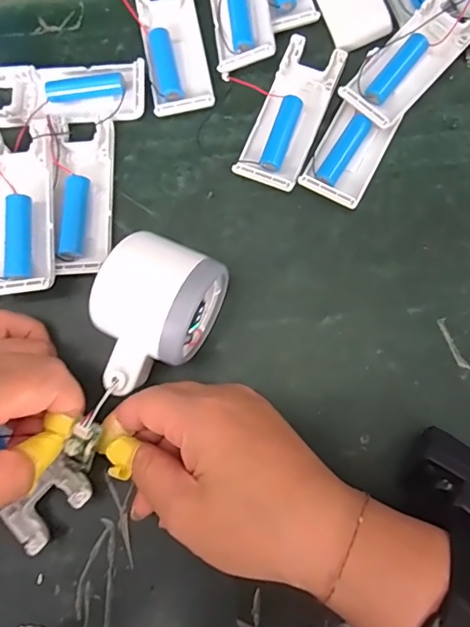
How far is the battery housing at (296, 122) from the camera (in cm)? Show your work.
Edge pixels: (304, 36), (244, 177)
Real span ≈ 9.9 cm
Span in the image = √((304 − 244)² + (177 − 36)²) = 153 px
Focal length ≈ 500 px
Depth = focal length × real span / span in the image = 500 × 9.9 / 153 = 32.4 cm
